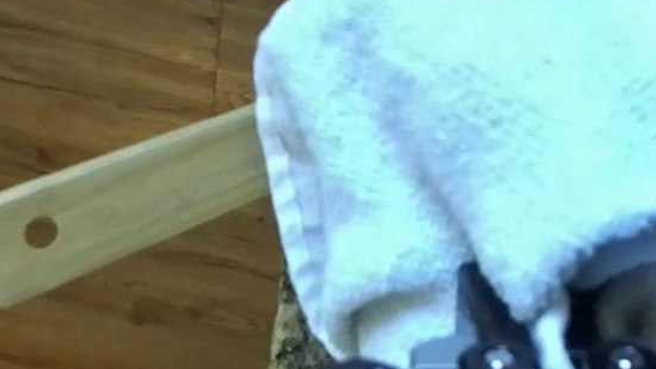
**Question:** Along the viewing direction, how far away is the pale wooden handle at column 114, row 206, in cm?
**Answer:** 21.9 cm.

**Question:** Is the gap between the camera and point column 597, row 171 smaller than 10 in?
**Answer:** Yep.

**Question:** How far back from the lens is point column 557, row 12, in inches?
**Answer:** 5.6 in or so.

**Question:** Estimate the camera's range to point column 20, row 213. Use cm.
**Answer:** Point column 20, row 213 sits about 21.0 cm away.

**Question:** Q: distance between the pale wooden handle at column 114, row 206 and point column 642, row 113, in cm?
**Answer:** That's roughly 13.3 cm.

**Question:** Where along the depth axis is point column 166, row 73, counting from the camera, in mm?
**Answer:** Close to 1433 mm.

